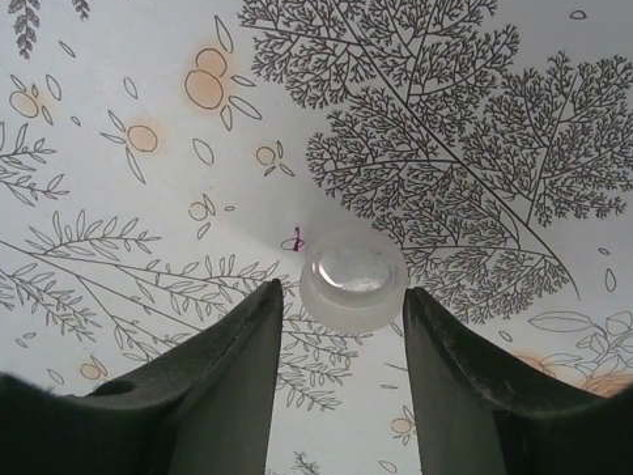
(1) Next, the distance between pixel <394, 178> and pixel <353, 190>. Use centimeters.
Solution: 1.2 centimeters.
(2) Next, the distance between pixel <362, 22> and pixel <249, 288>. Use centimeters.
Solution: 9.0 centimeters.
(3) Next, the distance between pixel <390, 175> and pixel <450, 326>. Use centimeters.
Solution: 5.5 centimeters.
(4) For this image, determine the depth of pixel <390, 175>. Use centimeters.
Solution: 14.8 centimeters.
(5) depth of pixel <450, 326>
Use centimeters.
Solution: 10.7 centimeters.
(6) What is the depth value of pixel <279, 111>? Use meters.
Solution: 0.143 meters.
